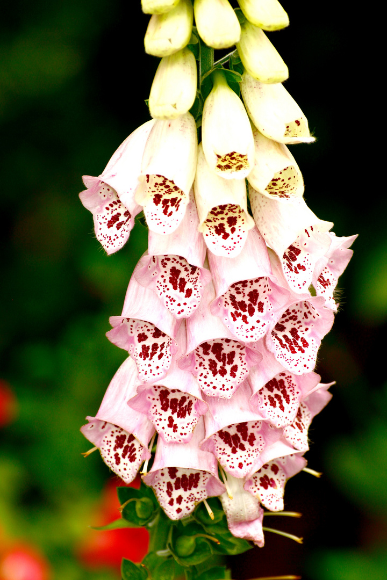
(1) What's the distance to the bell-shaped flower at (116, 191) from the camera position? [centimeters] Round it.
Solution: 35
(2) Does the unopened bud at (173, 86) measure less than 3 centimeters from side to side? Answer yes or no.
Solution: yes
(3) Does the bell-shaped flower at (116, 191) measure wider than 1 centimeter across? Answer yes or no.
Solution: yes
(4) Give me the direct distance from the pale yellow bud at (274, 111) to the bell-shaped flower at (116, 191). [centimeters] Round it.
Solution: 6
